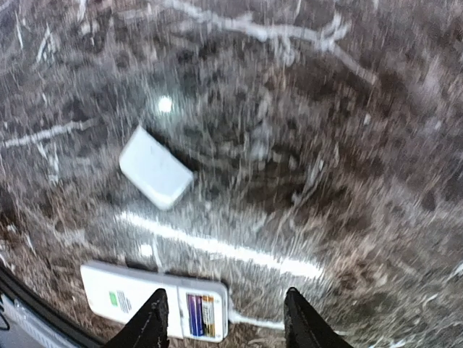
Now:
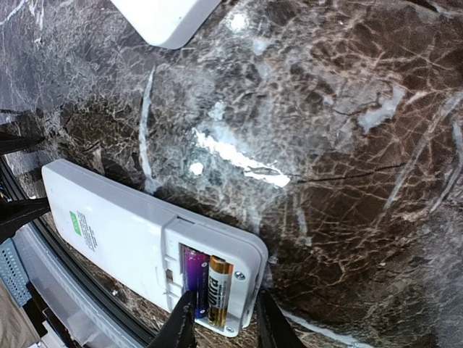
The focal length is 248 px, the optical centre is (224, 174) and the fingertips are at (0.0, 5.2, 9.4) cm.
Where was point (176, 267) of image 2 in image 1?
[185, 307]
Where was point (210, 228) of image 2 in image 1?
[198, 282]
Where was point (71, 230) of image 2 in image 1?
[108, 304]
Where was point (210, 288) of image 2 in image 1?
[203, 313]
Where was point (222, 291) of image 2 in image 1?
[210, 313]
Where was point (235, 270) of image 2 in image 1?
[214, 297]
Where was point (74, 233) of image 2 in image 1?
[110, 305]
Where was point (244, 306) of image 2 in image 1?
[222, 320]
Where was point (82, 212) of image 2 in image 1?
[121, 290]
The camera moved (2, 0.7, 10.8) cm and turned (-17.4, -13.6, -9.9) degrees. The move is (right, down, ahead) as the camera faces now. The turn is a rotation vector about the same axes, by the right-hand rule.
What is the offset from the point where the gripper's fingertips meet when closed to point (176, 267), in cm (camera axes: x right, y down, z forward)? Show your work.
In image 1: (185, 307)
Lens distortion: too large to triangulate
Estimated depth ~ 8.9 cm
Right of the camera ~ -1.8 cm
Down from the camera ~ 3.5 cm
From the fingertips = (right, down, depth) - fingertips = (-1.8, 3.5, 8.9) - (0.0, 5.2, 9.4) = (-1.8, -1.7, -0.5) cm
Between the fingers? maybe
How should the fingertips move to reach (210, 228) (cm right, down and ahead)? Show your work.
In image 1: (198, 282)
Lens distortion: too large to triangulate
Estimated depth ~ 8.5 cm
Right of the camera = (x - centre x) * depth / focal length = (210 - 224) * 8.5 / 248 = -0.5 cm
Down from the camera = (y - centre y) * depth / focal length = (228 - 174) * 8.5 / 248 = 1.9 cm
From the fingertips = (right, down, depth) - fingertips = (-0.5, 1.9, 8.5) - (0.0, 5.2, 9.4) = (-0.5, -3.3, -0.9) cm
Between the fingers? no
